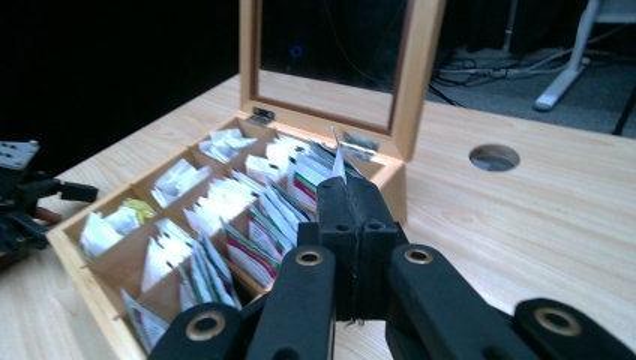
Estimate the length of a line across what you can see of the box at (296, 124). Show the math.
Actual span ≈ 34.3 cm
Endpoints: (56, 250), (434, 53)
Span in pixels = sqrt((434 - 56)^2 + (250 - 53)^2) = 426 px
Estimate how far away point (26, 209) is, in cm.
36.3
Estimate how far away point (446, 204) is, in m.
0.318
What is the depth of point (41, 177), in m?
0.405
